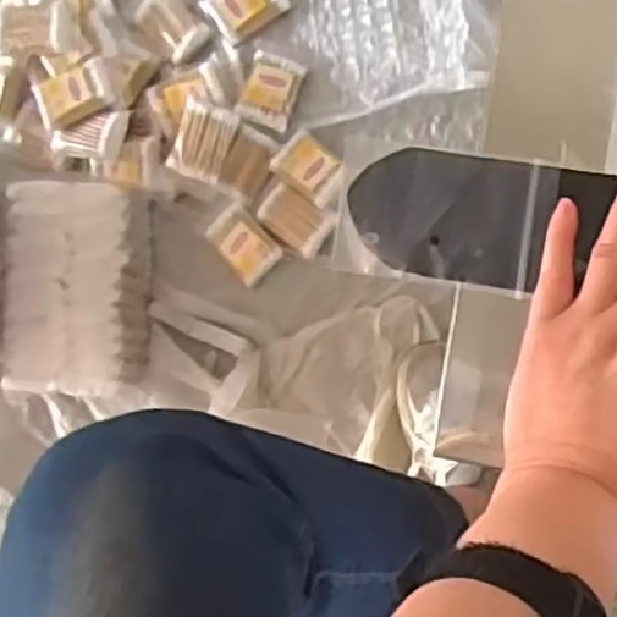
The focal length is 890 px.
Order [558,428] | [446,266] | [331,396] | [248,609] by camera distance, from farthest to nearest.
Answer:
[331,396] → [248,609] → [446,266] → [558,428]

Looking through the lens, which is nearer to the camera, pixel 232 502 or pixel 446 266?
pixel 446 266

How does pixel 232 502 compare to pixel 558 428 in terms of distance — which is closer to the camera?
pixel 558 428

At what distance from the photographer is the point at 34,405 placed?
3.155 feet

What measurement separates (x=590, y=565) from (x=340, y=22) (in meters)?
0.681

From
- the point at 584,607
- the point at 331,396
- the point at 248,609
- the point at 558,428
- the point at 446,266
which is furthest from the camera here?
the point at 331,396

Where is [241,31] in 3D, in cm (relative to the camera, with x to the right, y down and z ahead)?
(-6.6, -28.1, 90.5)

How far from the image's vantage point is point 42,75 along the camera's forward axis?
3.108ft

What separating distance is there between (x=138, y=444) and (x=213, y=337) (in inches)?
18.54

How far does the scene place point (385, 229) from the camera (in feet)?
1.408

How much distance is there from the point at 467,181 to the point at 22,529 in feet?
0.886

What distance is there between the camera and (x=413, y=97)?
0.873 m

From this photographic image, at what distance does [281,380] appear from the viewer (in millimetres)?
886

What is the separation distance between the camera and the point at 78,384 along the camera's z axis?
905 millimetres

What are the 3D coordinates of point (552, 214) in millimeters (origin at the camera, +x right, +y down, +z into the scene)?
(114, -44, 399)

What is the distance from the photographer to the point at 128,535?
438 mm

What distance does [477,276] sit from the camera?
0.411 meters

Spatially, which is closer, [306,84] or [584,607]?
[584,607]

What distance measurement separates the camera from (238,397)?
887 millimetres

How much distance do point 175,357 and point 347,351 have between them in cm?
17.6

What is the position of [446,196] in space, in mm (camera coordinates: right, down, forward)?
(66, -54, 419)

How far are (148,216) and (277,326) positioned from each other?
0.174 metres

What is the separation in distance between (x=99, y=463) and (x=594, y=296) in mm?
250
